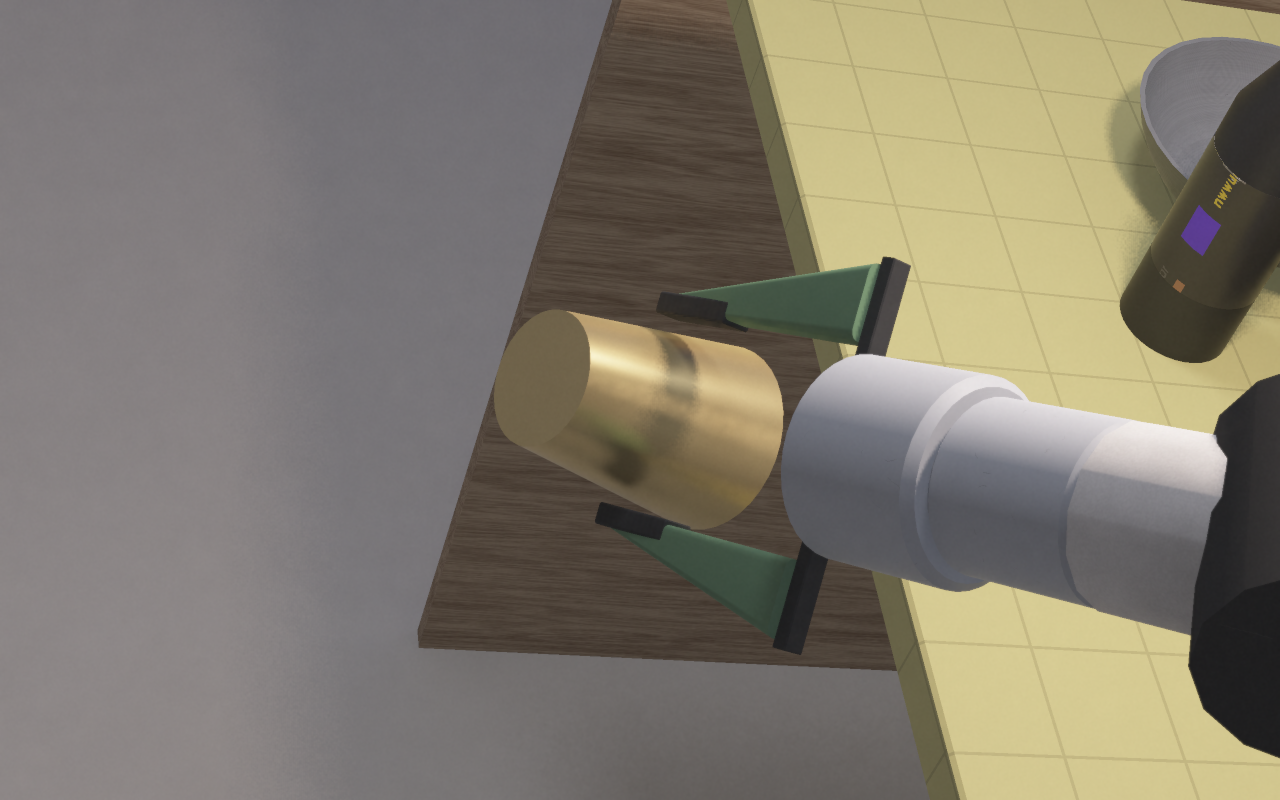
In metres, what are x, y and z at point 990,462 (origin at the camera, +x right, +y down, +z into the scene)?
(0.103, 0.018, 0.655)

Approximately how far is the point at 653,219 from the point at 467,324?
0.691 m

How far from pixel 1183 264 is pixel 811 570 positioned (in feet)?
1.535

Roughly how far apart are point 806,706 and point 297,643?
0.481 metres

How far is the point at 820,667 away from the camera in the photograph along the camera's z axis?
2143mm

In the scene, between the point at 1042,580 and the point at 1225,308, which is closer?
the point at 1042,580

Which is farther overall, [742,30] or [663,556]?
[742,30]

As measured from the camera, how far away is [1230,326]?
1148 mm

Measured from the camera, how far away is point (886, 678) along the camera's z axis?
2155 millimetres

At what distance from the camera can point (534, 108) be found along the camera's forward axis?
2.613 meters

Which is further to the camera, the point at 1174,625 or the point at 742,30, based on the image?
the point at 742,30

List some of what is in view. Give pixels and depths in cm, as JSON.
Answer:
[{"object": "cup", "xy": [643, 413], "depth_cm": 78.3}]

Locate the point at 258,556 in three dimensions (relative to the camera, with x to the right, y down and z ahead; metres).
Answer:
(-0.352, 0.144, 2.059)

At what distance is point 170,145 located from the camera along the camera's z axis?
2.408m

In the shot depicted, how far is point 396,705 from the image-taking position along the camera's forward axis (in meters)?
1.986

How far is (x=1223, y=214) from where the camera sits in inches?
43.17

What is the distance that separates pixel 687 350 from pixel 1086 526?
0.217 m

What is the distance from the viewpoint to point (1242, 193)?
42.70 inches
